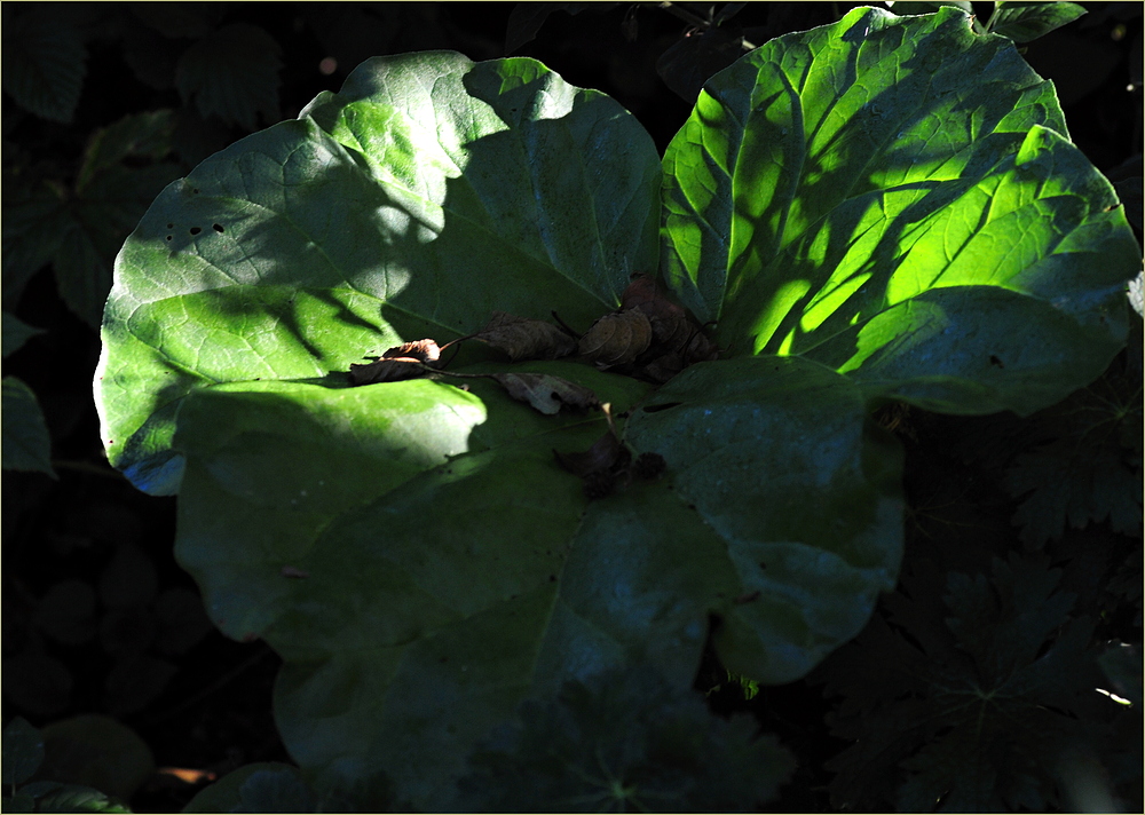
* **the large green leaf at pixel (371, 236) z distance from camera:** 58.3 cm
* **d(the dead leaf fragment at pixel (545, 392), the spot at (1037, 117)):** 21.1 cm
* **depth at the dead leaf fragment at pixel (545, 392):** 55.2 cm
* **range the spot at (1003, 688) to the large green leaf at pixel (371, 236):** 30.1 cm
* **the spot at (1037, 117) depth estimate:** 53.2 cm
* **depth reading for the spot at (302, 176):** 57.9 cm
